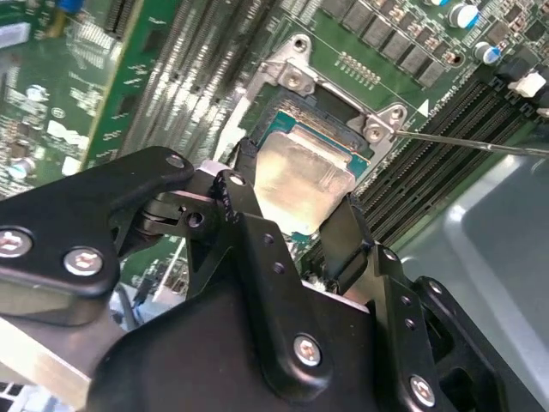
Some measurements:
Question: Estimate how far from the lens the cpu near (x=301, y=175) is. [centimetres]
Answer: The depth is 14.2 cm.

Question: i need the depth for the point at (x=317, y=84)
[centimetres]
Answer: That's 15.2 cm.

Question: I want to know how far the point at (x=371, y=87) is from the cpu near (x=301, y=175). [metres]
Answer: Around 0.054 m, point to point.

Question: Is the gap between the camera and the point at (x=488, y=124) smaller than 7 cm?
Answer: no

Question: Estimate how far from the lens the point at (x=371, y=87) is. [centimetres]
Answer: 15.4 cm, roughly.

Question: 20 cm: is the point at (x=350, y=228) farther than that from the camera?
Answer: no

